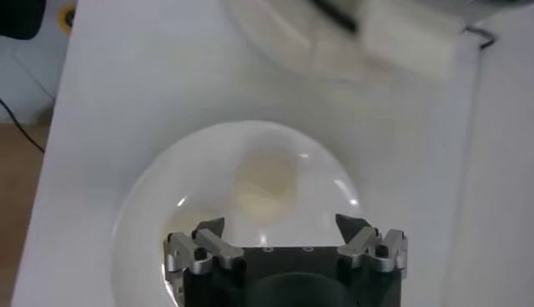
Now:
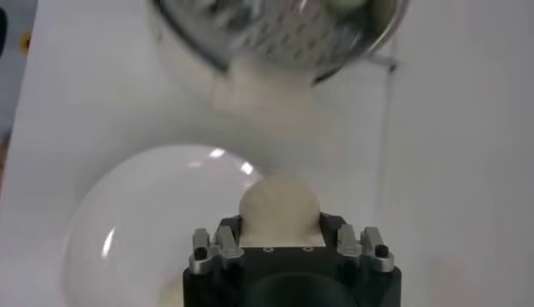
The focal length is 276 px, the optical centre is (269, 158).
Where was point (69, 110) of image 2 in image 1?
[125, 75]
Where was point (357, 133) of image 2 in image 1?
[441, 120]
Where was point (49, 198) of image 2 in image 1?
[100, 177]
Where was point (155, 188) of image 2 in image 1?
[217, 172]
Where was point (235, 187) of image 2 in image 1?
[306, 175]
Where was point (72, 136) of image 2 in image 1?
[127, 106]
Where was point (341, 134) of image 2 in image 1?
[423, 120]
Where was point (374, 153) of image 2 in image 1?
[458, 144]
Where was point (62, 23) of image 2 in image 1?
out of view
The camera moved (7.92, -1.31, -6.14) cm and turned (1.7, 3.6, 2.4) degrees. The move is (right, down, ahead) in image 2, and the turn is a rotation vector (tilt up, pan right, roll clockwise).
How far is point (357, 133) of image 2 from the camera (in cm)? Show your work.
Same point in image 1: (441, 120)
Lens distortion: small
With the camera's turn undone = (441, 120) rotated by (-1.7, -3.6, -2.4) degrees = (416, 123)
Disparity in x = 416 - 357 = 59 px
Pixels from centre = 416 - 269 = 147 px
Depth = (focal length * move right - pixels from centre * move ahead) / disparity = (276 * 7.92 - 147 * (-6.14)) / 59 = (2185.92 - (-902.58)) / 59 = 3088.5 / 59 = 52.3 cm
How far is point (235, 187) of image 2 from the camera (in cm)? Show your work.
Same point in image 1: (306, 175)
Lens distortion: small
With the camera's turn undone = (306, 175) rotated by (-1.7, -3.6, -2.4) degrees = (289, 182)
Disparity in x = 289 - 235 = 54 px
Pixels from centre = 289 - 269 = 20 px
Depth = (focal length * move right - pixels from centre * move ahead) / disparity = (276 * 7.92 - 20 * (-6.14)) / 54 = (2185.92 - (-122.8)) / 54 = 2308.72 / 54 = 42.8 cm
